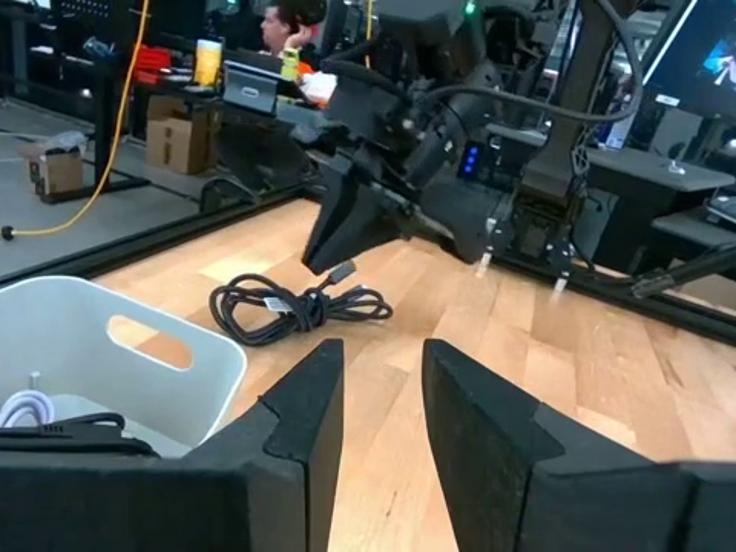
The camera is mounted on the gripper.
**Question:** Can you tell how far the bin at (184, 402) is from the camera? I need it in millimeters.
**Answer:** approximately 286 mm

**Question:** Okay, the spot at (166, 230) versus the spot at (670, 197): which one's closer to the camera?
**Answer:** the spot at (166, 230)

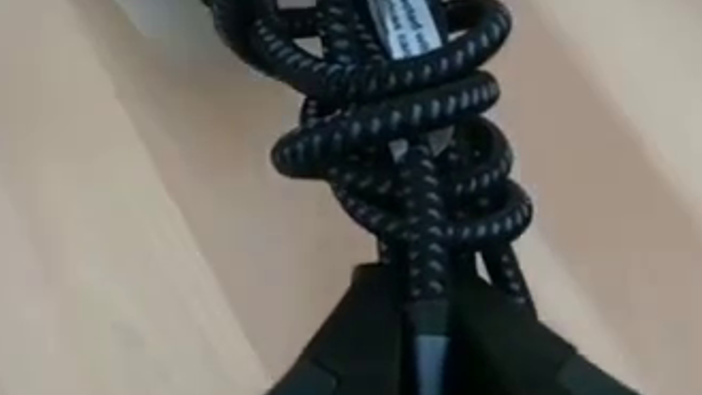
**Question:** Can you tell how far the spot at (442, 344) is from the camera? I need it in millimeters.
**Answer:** approximately 83 mm

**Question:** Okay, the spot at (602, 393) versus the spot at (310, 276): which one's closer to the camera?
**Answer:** the spot at (602, 393)

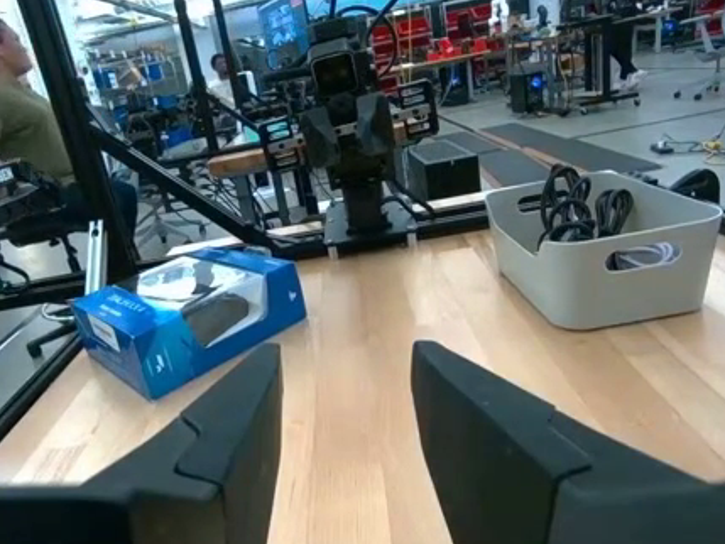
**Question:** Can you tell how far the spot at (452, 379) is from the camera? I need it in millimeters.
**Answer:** approximately 89 mm

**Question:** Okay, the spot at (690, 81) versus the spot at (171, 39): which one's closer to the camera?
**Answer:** the spot at (171, 39)

